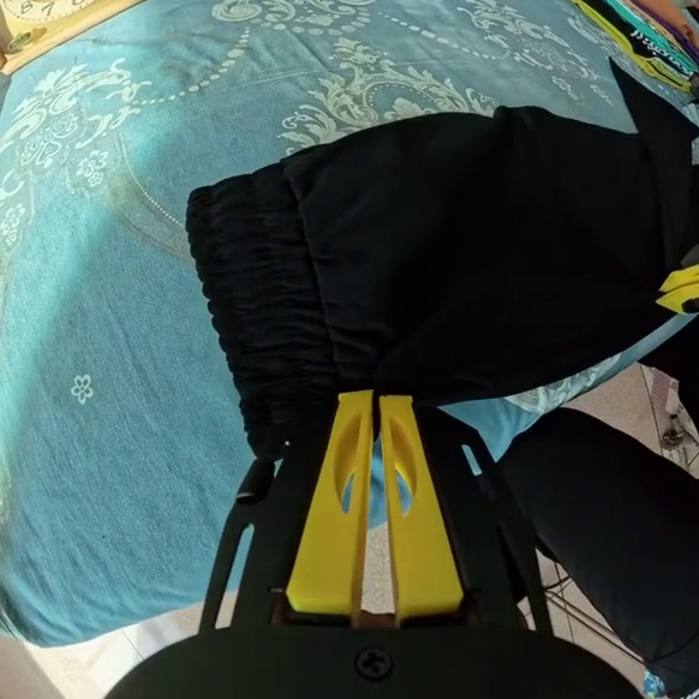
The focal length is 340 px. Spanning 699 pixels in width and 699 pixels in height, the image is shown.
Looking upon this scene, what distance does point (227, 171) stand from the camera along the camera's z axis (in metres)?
0.37

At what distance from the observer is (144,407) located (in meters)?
0.30

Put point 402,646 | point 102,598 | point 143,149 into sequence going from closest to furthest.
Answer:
point 402,646
point 102,598
point 143,149

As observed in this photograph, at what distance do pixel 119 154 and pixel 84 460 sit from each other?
1.275ft

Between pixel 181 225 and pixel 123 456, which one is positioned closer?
pixel 123 456

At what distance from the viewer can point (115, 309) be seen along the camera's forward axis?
0.32 meters

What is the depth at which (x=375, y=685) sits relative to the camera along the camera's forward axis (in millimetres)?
36

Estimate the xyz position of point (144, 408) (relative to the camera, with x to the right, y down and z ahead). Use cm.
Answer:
(-20.8, 5.2, 30.5)

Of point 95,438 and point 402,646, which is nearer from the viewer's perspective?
point 402,646

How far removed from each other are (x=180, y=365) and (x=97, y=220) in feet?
0.76

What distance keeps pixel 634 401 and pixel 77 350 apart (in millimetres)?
1824

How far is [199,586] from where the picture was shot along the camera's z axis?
280 millimetres

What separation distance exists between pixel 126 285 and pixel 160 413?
0.487ft

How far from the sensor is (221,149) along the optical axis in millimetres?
379

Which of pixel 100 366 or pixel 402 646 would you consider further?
pixel 100 366

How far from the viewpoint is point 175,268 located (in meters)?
0.34

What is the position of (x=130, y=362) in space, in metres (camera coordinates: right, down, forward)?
(-0.228, 0.005, 0.313)

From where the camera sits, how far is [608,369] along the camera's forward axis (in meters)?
0.37

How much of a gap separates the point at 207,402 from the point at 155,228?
0.696ft

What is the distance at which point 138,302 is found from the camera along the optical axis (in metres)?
0.33

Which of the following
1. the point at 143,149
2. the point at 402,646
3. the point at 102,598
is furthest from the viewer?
the point at 143,149

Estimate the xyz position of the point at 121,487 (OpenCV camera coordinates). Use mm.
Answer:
(-238, 129, 284)

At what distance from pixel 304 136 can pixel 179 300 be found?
257 millimetres
